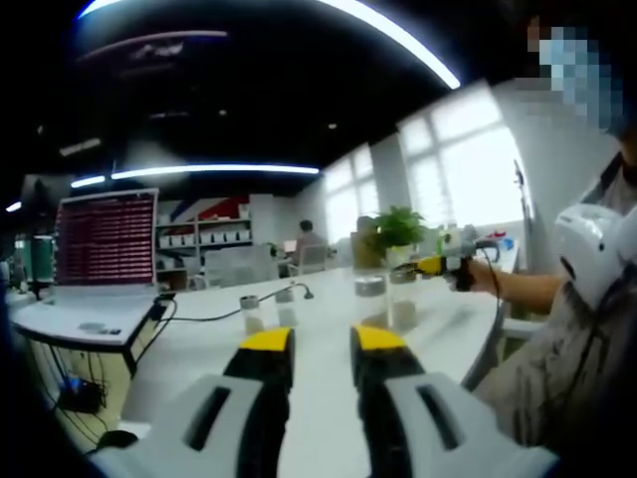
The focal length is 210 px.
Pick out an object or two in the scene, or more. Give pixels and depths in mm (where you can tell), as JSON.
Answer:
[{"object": "person", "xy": [542, 370]}, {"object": "open laptop", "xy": [105, 241]}, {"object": "black cable", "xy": [215, 319]}, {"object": "potted plant", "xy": [398, 229], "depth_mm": 1133}]

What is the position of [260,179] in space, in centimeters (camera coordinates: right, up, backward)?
(-165.9, 147.5, -512.0)

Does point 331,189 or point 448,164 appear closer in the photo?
point 448,164

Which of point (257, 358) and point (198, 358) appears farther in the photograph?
point (198, 358)

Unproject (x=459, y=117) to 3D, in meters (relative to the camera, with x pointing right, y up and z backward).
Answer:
(1.756, 1.547, -1.946)

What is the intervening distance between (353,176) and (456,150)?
2.10 metres

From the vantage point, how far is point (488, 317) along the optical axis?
0.31 m

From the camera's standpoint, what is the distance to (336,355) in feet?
1.04

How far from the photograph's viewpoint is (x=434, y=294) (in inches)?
21.99

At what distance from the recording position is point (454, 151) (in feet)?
7.01

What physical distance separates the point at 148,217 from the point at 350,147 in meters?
3.99

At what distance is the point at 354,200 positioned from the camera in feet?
12.89

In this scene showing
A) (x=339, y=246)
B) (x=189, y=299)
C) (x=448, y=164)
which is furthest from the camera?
(x=448, y=164)

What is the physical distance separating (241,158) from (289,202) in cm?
227.4

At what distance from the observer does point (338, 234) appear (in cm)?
441.0

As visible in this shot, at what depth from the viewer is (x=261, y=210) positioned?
5.34 m

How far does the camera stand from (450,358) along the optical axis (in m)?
0.23

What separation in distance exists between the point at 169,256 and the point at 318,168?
4188 millimetres
